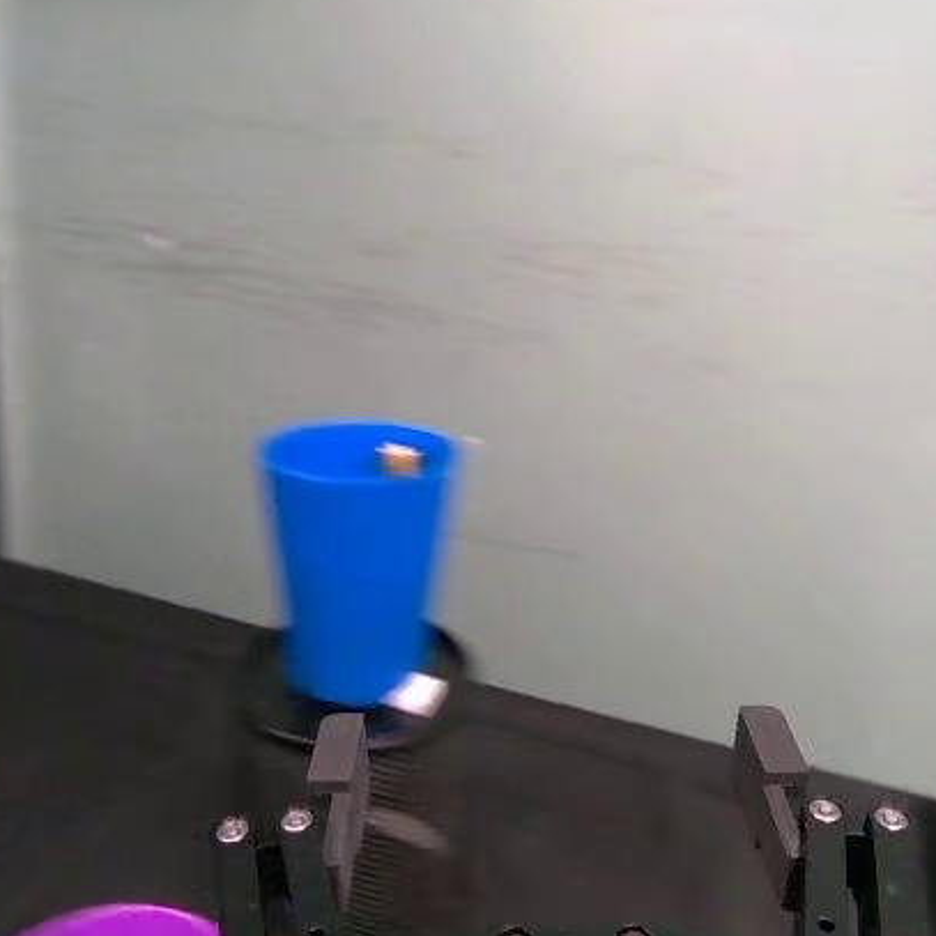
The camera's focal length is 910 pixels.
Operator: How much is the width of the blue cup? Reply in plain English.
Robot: That'd be about 0.052 m.
